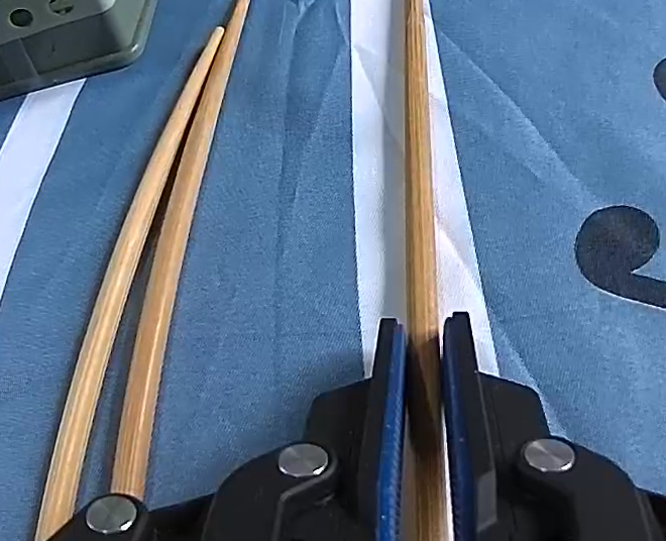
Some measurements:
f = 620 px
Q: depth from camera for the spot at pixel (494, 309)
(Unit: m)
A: 0.14 m or so.
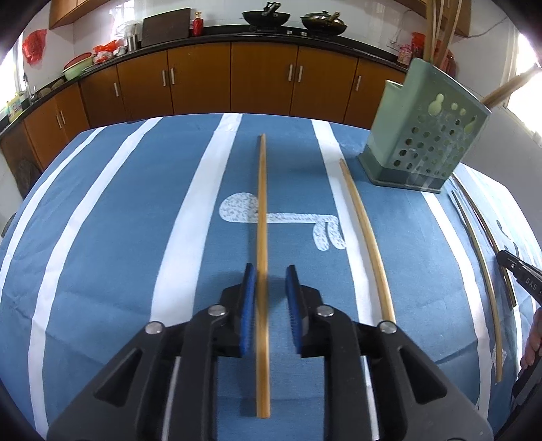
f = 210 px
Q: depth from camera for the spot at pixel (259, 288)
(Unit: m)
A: 0.13 m or so.
